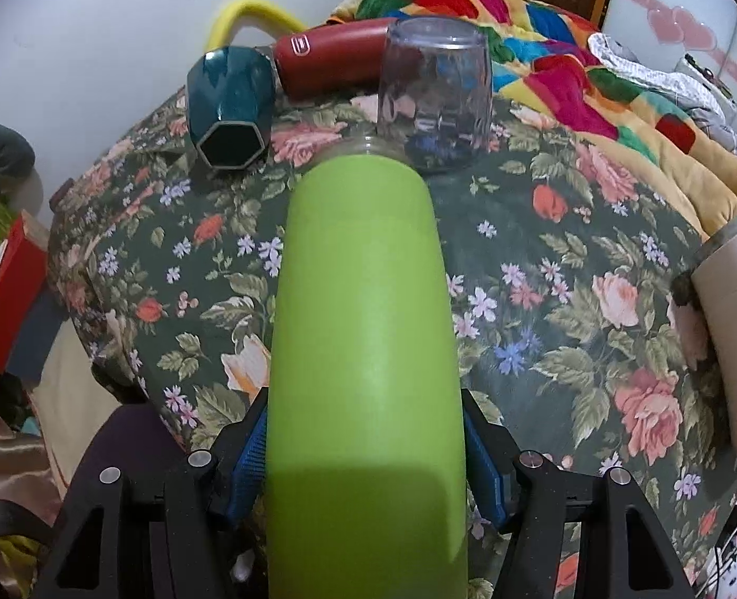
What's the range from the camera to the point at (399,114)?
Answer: 0.163 m
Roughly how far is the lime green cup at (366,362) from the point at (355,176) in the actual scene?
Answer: 0.063 m
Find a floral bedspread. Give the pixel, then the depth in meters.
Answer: (555,261), 0.154 m
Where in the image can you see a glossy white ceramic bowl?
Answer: not found
